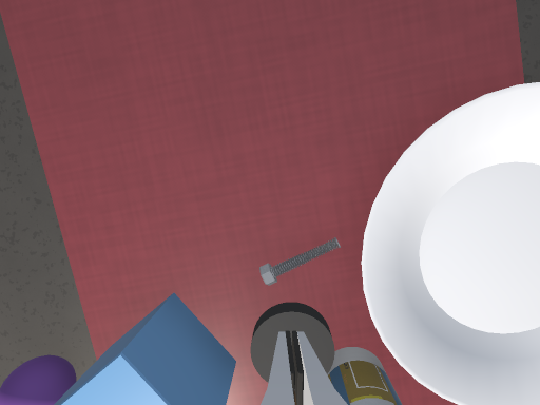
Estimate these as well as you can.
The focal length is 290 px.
Input: Give me the depth of the ball at (x=38, y=382). (in mm) Roughly is fine.
Output: 186 millimetres.
Input: Give me the depth of the plate at (x=463, y=253). (in mm) Roughly is fine.
Output: 193 millimetres.
Input: Give me the depth of the box at (x=158, y=364). (in mm) Roughly is fine.
Output: 154 millimetres.
Input: Give me the depth of the cap at (x=290, y=321). (in mm) Roughly is fine.
Output: 193 millimetres.
Input: Give me the depth of the bolt at (x=295, y=261). (in mm) Roughly is fine.
Output: 194 millimetres.
